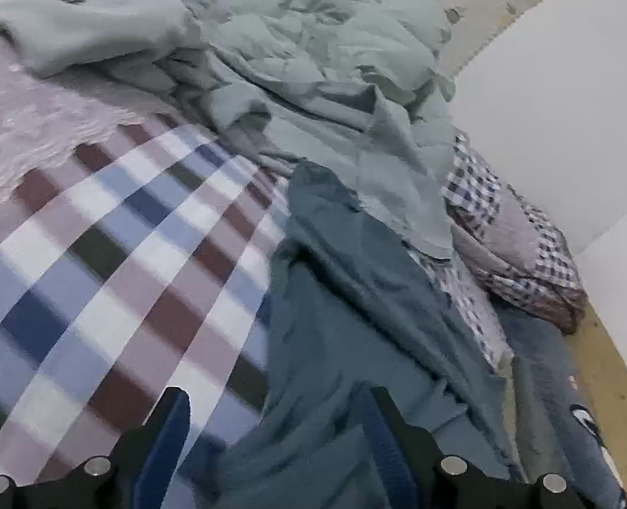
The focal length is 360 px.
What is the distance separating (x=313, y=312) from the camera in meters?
0.231

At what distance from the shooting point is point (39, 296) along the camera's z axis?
0.118 m

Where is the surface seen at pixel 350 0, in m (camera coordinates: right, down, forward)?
(0.101, -0.587, 0.680)

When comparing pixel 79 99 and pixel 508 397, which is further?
pixel 508 397

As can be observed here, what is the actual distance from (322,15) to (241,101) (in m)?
0.520

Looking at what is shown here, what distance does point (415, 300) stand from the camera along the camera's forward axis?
38.8 cm

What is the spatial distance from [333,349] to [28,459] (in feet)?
0.616

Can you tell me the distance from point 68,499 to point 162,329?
10.6 centimetres

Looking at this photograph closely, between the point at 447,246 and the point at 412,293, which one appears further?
the point at 447,246

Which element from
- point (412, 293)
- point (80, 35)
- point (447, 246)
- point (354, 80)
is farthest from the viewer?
point (447, 246)

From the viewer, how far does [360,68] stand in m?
0.561

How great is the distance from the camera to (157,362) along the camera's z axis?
0.143 m

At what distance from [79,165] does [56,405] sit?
127mm

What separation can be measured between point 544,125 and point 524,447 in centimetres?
131.1

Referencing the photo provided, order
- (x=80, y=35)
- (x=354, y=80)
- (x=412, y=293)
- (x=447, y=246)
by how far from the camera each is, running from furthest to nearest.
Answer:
(x=447, y=246) > (x=354, y=80) > (x=412, y=293) > (x=80, y=35)

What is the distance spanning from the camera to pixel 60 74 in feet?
0.601

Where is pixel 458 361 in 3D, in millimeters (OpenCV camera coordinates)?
(184, 127, 411)

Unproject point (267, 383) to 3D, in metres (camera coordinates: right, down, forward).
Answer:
(-0.023, 0.067, 0.179)

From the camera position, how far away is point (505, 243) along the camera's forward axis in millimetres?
1010

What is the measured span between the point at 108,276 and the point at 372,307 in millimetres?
197

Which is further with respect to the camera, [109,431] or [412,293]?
[412,293]

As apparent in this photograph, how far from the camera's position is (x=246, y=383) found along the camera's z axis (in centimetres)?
17.0

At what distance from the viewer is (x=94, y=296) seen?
0.136m
